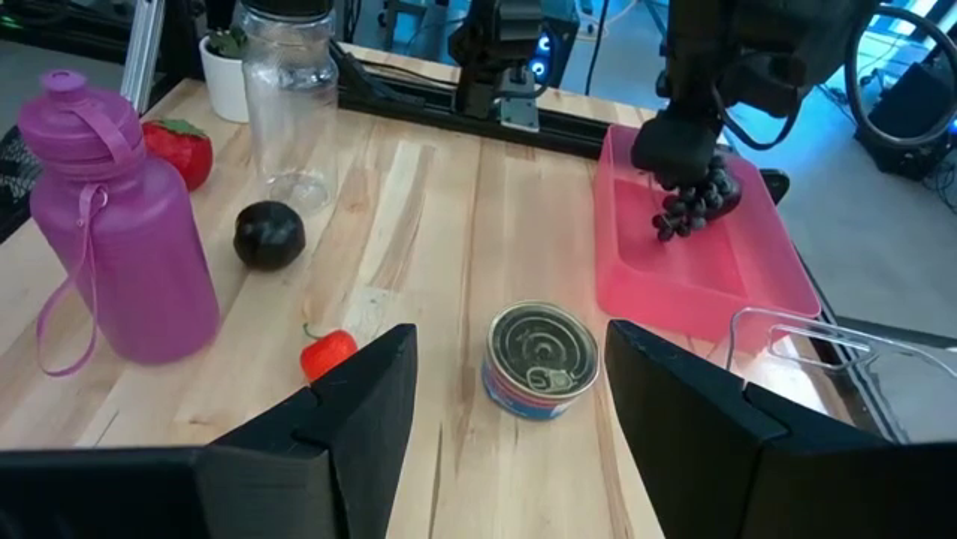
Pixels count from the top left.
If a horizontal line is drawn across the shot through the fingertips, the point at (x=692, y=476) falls below it.
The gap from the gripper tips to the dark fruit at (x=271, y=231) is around 334 millimetres.
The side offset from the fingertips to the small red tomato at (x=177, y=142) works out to 273 millimetres left.
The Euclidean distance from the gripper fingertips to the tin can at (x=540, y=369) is 251 millimetres.
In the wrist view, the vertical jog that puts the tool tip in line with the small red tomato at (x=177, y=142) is 8 millimetres up.
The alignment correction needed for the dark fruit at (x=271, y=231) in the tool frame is 175 millimetres left and 55 millimetres down.
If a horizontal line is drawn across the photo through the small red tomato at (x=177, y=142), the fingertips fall below it.
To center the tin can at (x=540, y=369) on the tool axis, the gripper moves 36 millimetres right and 137 millimetres down.
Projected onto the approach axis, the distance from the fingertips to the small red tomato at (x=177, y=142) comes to 339 millimetres.
